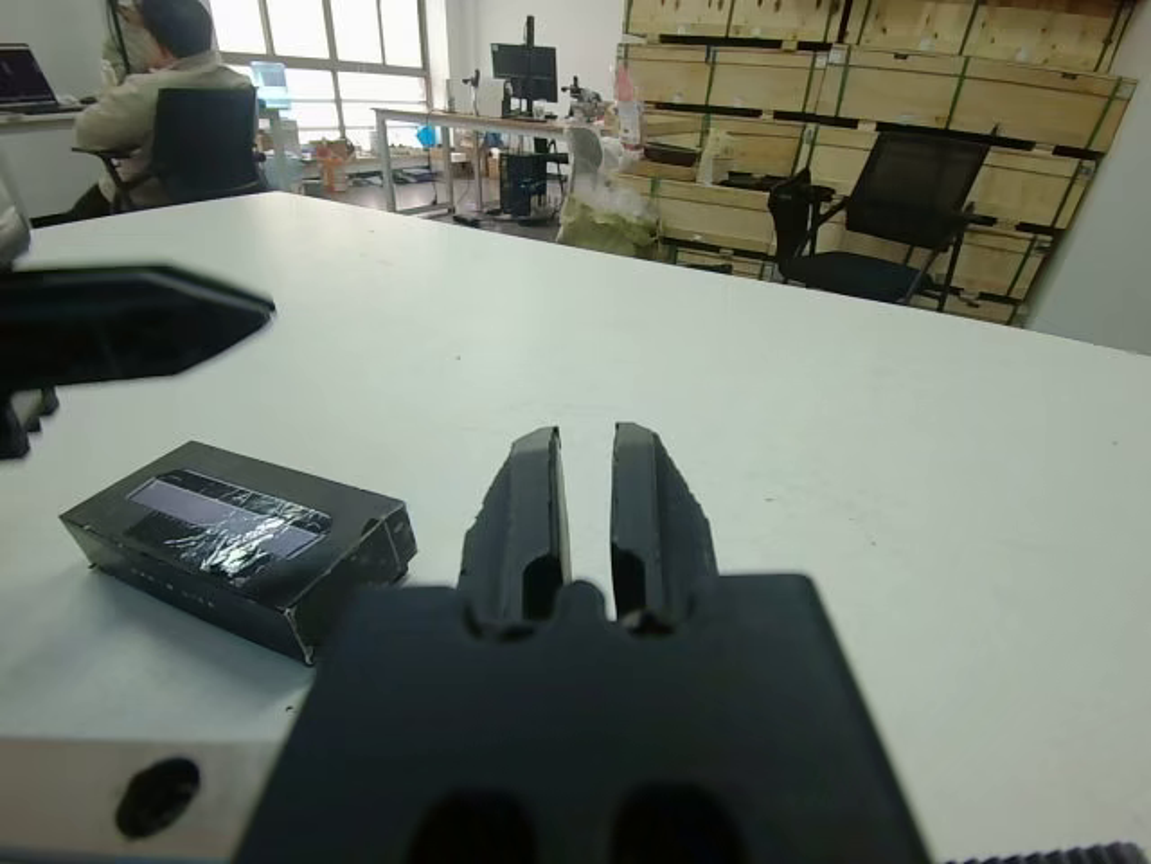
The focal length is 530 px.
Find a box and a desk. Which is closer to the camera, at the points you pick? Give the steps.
Box: pixel (272, 584), depth ≈ 16.7 cm
Desk: pixel (594, 342), depth ≈ 42.9 cm
Comparison: 16.7 < 42.9
Answer: box
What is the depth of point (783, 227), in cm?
222.4
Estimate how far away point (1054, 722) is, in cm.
17.2
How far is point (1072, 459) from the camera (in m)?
0.32
